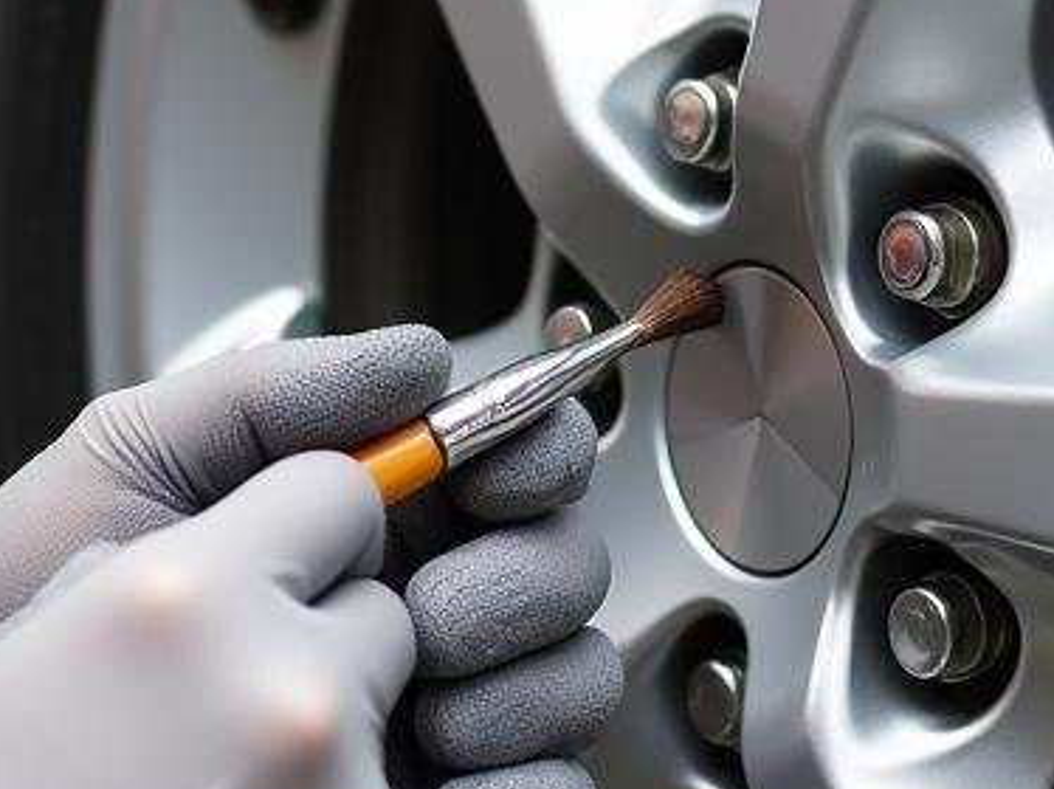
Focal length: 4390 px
Query: Compute the real length of the wheel center cap at (762, 424). In cm, please. Answer in a sentence.
Result: In real life, the wheel center cap at (762, 424) is about 6 cm long.
Query: Please tell me the depth of the wheel center cap at (762, 424) as seen from the camera. In cm, please. Answer in a sentence.
Result: The wheel center cap at (762, 424) lies at roughly 92 cm from the camera.
